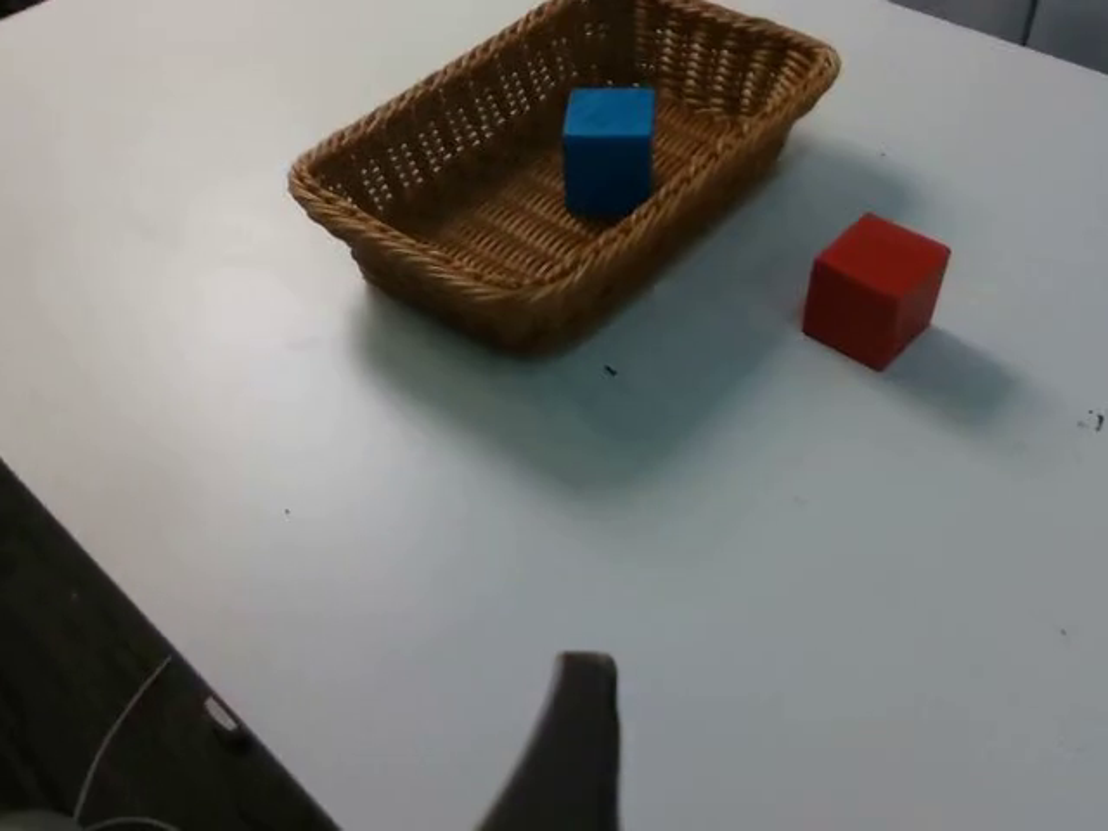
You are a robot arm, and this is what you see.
Q1. Suppose the picture is spun 180°: on which side of the blue cube @ (610, 122) does the red cube @ (875, 284) land, right or left?
A1. Left

Q2. For a person standing where the camera is and facing the same way, which hand, left or right, is farther from the red cube @ (875, 284)?
A2. Left

Q3. With y pointing up, when moving the mouse from the red cube @ (875, 284) to the blue cube @ (610, 122), is the vertical offset positive or negative?
A3. Positive

